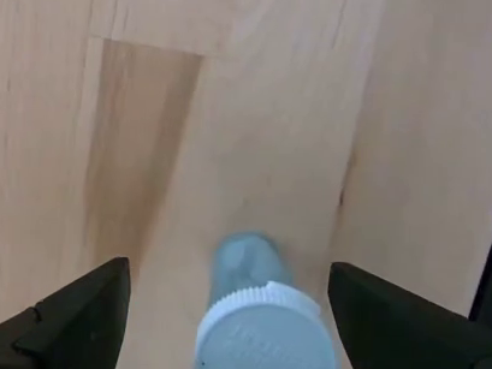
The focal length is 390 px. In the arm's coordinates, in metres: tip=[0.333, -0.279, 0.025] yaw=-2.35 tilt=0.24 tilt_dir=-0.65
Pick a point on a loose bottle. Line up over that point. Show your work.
Loose bottle: pixel (261, 337)
Where the gripper would land: (236, 281)
Gap right in the picture ≈ 0.004 m
Gap up in the picture ≈ -0.003 m
Picture right, in the arm's axes = (cos(yaw), sin(yaw)) = (cos(-2.35), sin(-2.35)) = (-0.703, -0.711)
Picture up, in the arm's axes = (-sin(yaw), cos(yaw)) = (0.711, -0.703)
Move = gap right * picture right + gap up * picture up = 0.004 * (-0.703, -0.711) + (-0.003) * (0.711, -0.703) = (-0.005, -0.001) m
Goal = tip + move = (0.333, -0.279) + (-0.005, -0.001) = (0.328, -0.280) m
Distance to move = sqrt((-0.005)^2 + (-0.001)^2) = 0.005 m
Lined up to begin with (within 0.02 m)? 0.005 < 0.02, so yes
